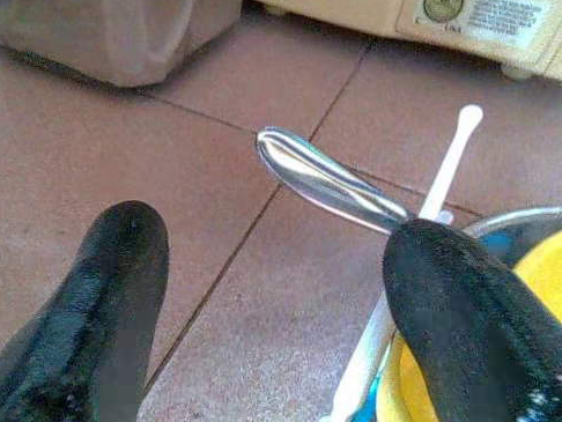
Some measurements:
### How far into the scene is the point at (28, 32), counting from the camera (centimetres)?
Looks like 21.9 cm.

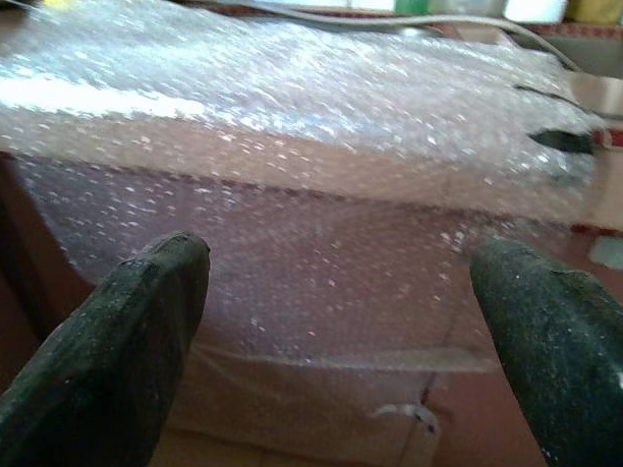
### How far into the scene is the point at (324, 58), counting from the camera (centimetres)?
Looks like 36.0 cm.

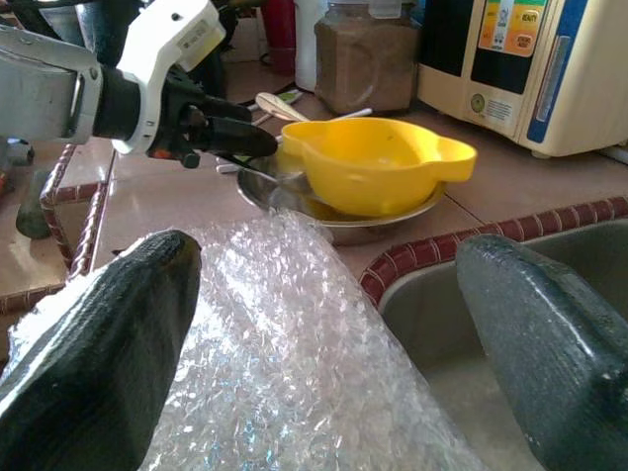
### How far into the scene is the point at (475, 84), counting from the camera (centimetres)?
Looks like 41.6 cm.

